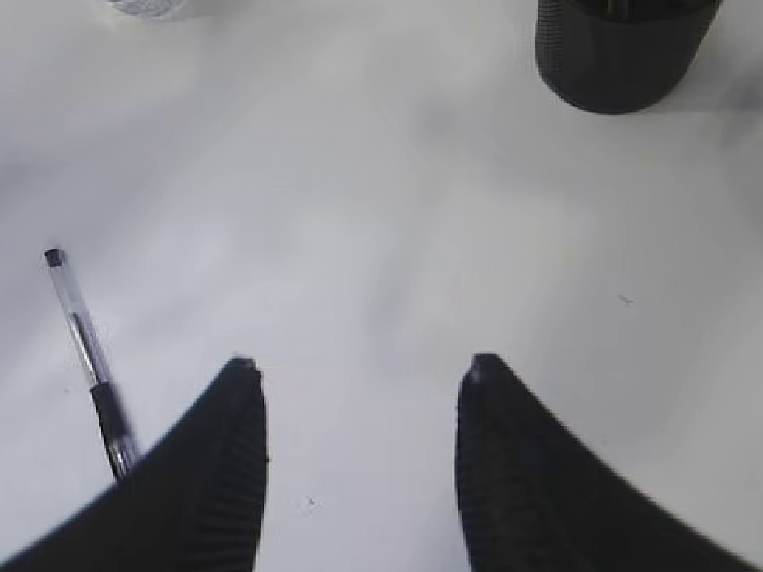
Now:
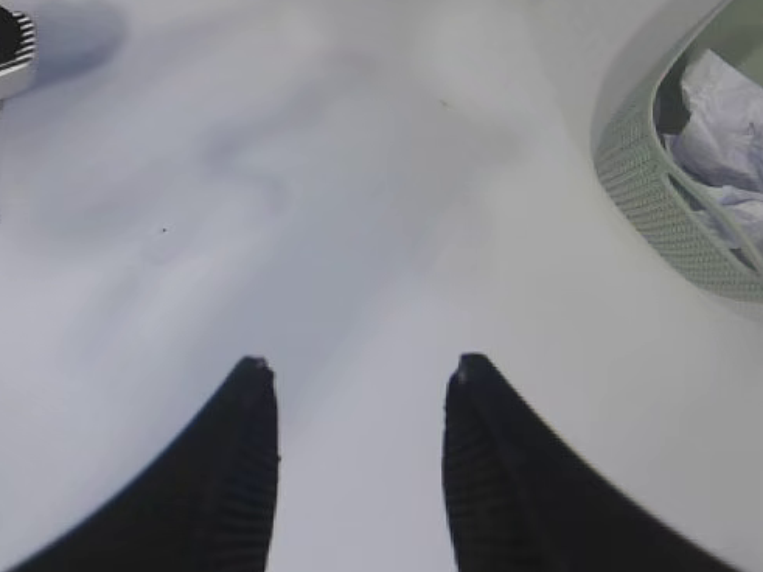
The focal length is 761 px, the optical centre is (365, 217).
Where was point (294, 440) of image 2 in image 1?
out of view
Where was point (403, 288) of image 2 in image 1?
hidden
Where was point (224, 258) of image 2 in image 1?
[382, 529]
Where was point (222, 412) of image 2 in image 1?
on the gripper
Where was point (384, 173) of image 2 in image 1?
[559, 400]
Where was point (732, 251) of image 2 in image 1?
out of view
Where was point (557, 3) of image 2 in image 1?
[761, 138]
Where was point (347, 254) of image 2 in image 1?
hidden
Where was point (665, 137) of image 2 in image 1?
out of view
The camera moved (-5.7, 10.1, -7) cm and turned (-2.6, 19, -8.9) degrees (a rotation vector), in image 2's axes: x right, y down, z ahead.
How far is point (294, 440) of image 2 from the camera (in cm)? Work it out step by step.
Same point in image 1: out of view, so can't triangulate
Depth by eye: about 41.2 cm
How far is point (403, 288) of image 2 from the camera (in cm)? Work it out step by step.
Same point in image 1: hidden, so can't triangulate
Depth by eye: about 43.8 cm
